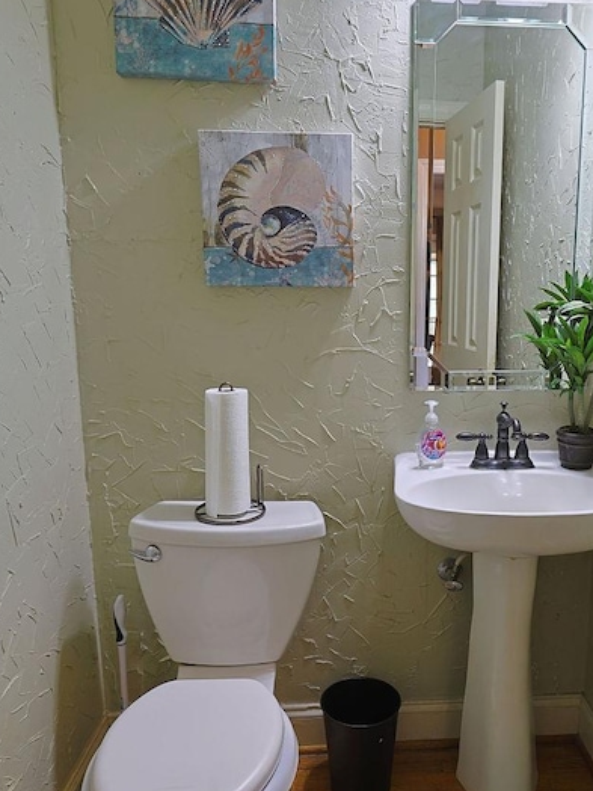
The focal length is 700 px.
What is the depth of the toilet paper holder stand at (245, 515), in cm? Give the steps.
Edge pixels: (196, 520), (264, 473)
True size ≈ 18.2 cm
Size in pixels = √((264 - 196)² + (520 - 473)²) = 83 px
Depth = focal length · true size / size in pixels = 700 · 18.2 / 83 = 153.5 cm
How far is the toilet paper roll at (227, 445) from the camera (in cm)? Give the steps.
Edge pixels: (226, 386), (227, 520)
True size ≈ 28.8 cm
Size in pixels = √((227 - 226)² + (520 - 386)²) = 134 px
Depth = focal length · true size / size in pixels = 700 · 28.8 / 134 = 150.4 cm
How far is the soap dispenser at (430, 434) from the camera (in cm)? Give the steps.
Edge pixels: (435, 400), (425, 468)
True size ≈ 16.2 cm
Size in pixels = √((435 - 425)² + (468 - 400)²) = 69 px
Depth = focal length · true size / size in pixels = 700 · 16.2 / 69 = 164.3 cm
